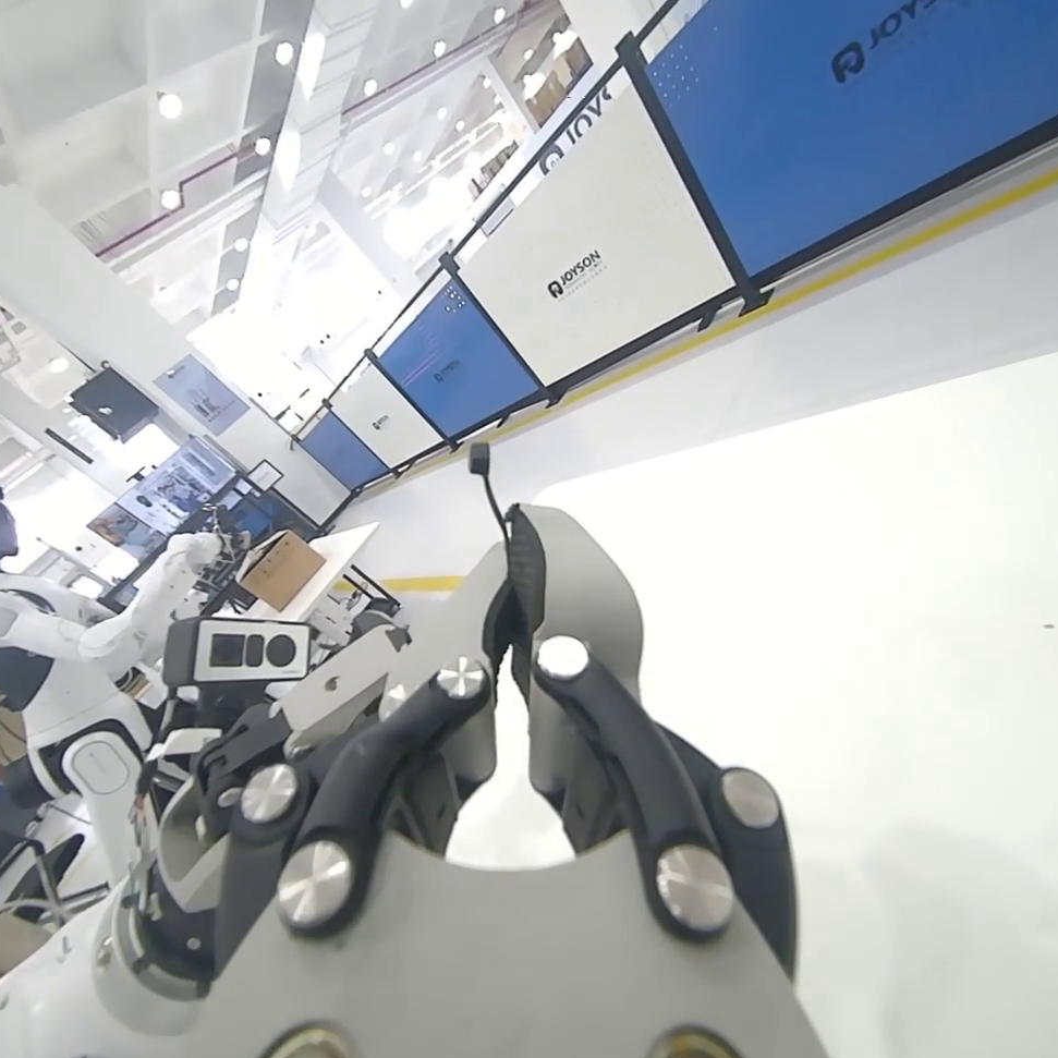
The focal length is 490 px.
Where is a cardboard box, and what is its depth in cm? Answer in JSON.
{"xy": [280, 564], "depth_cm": 159.1}
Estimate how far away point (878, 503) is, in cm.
33.9
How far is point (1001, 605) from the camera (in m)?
0.248
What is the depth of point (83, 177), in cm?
423.0
